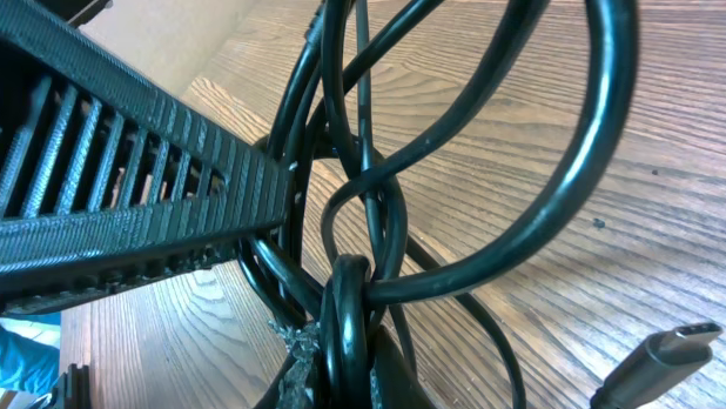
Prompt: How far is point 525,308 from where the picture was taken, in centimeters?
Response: 21.3 cm

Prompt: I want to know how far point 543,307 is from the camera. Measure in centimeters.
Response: 20.8 cm

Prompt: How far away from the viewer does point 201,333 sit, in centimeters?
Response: 36.2 cm

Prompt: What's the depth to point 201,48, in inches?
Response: 29.6 in

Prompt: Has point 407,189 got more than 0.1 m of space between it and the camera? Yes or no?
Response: yes

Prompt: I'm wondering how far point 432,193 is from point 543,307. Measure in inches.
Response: 4.4 in

